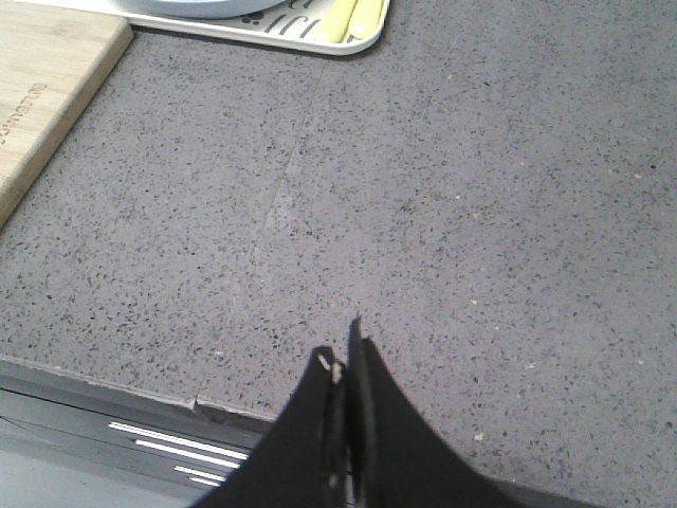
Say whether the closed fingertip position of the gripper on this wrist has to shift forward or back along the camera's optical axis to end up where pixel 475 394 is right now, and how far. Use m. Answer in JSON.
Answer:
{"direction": "forward", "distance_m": 0.148}

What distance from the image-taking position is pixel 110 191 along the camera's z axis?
0.337 m

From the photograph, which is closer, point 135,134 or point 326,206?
point 326,206

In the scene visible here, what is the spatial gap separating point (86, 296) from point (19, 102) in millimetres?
160

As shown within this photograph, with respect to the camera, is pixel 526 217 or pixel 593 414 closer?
pixel 593 414

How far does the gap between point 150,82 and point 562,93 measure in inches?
11.96

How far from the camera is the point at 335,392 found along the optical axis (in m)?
0.091

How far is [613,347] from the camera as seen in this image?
0.914 ft

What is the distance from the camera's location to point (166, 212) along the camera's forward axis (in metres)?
0.327

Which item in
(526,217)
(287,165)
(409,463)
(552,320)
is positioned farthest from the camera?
(287,165)

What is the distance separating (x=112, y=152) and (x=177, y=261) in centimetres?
10.2

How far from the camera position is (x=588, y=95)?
383mm

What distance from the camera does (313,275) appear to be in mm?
301

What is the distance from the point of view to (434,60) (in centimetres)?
40.4

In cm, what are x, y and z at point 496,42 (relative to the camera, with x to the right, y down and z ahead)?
(12.8, -15.8, 41.6)

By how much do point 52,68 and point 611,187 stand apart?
0.393 metres

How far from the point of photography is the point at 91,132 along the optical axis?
36.4cm

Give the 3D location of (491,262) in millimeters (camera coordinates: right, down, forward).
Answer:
(92, 12, 306)

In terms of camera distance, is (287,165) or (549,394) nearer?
(549,394)

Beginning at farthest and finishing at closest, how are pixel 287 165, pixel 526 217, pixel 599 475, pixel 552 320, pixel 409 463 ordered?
pixel 287 165
pixel 526 217
pixel 552 320
pixel 599 475
pixel 409 463

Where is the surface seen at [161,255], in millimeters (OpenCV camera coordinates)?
(-103, 8, 310)

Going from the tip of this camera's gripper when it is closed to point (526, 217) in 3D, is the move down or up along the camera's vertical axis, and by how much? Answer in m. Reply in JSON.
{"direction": "up", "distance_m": 0.047}

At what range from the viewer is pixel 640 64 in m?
0.402

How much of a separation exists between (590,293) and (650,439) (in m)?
0.079

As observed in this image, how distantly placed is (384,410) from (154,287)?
24.2 centimetres

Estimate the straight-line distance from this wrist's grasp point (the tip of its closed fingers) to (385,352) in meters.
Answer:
0.164

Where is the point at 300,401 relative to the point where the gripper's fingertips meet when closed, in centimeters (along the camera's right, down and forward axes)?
(-0.9, -0.5, -2.8)
